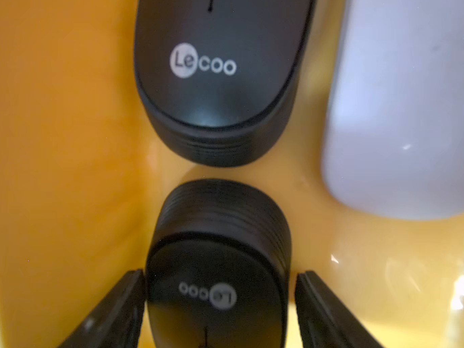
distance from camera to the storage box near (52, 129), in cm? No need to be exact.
7 cm
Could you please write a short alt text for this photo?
Two black Lecoo-branded items and a smooth white object rest on a yellow-orange surface, with dark gripper fingers at the bottom edge.
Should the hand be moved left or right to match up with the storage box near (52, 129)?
left
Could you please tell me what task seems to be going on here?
Picking up a computer mouse
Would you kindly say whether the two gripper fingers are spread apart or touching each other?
The two gripper fingers are spread apart.
